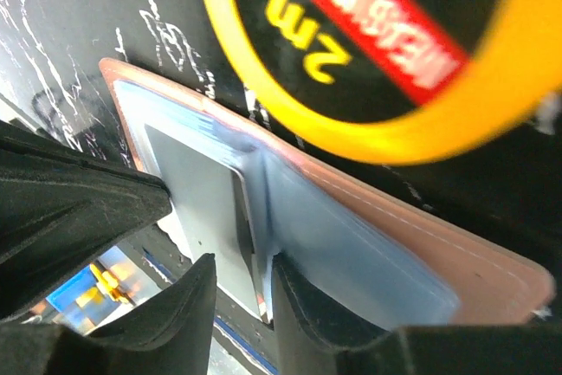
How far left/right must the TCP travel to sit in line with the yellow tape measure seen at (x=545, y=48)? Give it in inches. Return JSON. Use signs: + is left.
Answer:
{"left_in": -1.2}
